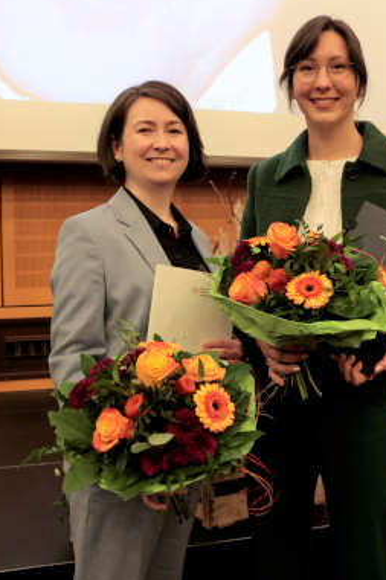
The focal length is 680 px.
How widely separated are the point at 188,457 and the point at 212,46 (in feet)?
9.86

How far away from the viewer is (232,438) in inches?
42.9

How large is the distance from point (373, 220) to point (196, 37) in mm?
2595

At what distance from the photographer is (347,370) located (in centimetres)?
125

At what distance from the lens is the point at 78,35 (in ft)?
11.2

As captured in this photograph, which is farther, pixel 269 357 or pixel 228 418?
pixel 269 357

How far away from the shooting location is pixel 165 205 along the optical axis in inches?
56.1

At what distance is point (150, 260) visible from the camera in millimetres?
1312

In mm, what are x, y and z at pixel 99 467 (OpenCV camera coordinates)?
(-141, 273, 1063)

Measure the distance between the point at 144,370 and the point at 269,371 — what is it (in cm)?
36

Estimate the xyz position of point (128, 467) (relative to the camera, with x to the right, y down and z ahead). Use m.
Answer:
(-0.10, 0.27, 1.05)

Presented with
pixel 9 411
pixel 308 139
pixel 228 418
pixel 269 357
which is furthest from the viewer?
pixel 9 411

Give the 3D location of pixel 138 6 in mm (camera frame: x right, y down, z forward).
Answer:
(-275, -1438, 3471)

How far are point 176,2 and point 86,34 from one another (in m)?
0.50

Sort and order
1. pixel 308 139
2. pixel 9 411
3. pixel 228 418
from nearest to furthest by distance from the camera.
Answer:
1. pixel 228 418
2. pixel 308 139
3. pixel 9 411

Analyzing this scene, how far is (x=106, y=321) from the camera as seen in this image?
4.24ft

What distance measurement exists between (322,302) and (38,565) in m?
1.15

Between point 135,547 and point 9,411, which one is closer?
point 135,547

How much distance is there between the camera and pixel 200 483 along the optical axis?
1.33 meters

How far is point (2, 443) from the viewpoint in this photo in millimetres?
2719

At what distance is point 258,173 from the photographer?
1.56 metres

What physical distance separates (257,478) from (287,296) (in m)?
0.49

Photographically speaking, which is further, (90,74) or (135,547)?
(90,74)
